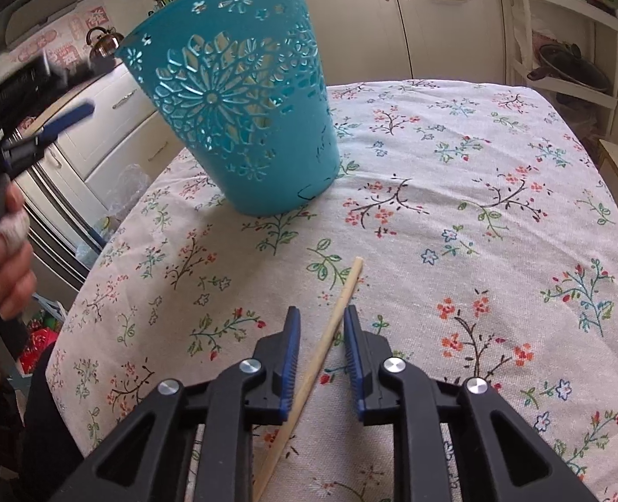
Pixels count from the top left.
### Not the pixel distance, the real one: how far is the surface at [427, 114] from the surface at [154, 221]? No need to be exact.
30 centimetres

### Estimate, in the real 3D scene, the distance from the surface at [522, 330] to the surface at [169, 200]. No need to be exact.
32 centimetres

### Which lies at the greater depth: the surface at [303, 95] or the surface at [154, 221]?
The surface at [154, 221]

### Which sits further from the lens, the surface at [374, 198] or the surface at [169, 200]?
The surface at [169, 200]

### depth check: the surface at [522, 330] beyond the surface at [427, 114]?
No

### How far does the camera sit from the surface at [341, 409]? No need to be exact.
10 centimetres

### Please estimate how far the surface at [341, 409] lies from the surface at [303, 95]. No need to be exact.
16 centimetres

